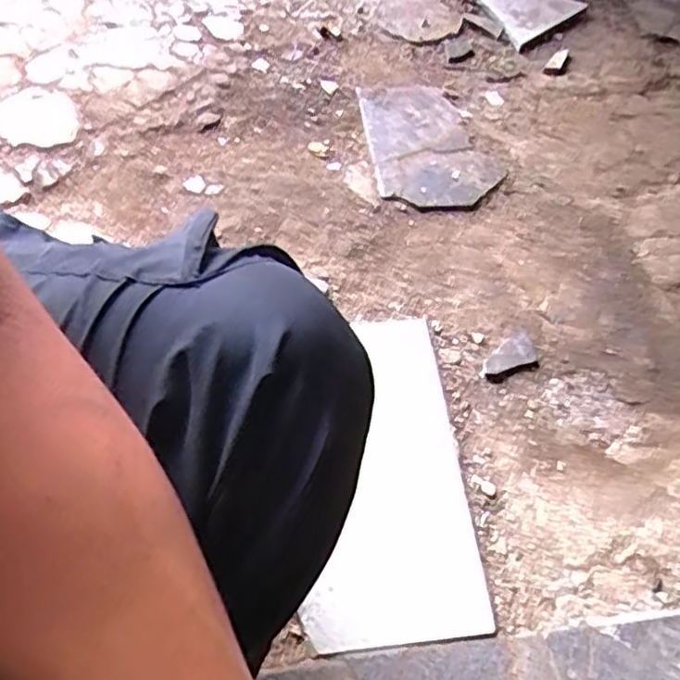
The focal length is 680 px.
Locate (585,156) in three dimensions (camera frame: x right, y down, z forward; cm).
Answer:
(27.5, -20.5, 76.2)

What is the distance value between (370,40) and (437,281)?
374 mm

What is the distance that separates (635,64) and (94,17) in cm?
64.4

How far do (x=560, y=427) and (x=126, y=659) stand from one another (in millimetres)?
433

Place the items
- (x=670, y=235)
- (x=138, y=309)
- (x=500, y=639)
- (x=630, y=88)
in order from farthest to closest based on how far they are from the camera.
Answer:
(x=630, y=88) → (x=670, y=235) → (x=500, y=639) → (x=138, y=309)

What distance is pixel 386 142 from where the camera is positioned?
0.756 m

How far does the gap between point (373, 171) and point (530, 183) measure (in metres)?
0.169

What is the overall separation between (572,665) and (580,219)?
1.434 ft

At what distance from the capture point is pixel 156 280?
0.287 m

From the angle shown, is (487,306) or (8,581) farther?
(487,306)

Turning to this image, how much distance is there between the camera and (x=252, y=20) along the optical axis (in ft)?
2.712

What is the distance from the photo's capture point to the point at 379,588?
0.473m

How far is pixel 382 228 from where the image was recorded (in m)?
0.677

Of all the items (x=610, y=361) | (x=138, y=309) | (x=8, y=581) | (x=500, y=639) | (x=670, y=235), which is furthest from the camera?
(x=670, y=235)

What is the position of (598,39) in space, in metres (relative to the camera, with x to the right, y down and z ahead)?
(0.321, -0.374, 0.849)

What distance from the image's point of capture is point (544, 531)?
1.697 ft

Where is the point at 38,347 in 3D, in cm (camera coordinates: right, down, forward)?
(-10.3, 0.3, 23.3)

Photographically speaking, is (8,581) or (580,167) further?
(580,167)

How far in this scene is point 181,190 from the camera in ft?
2.214

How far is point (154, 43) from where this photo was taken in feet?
2.570

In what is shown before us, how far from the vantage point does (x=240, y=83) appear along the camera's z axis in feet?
2.543

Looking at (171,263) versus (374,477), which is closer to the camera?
(171,263)

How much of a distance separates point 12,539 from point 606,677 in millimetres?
401
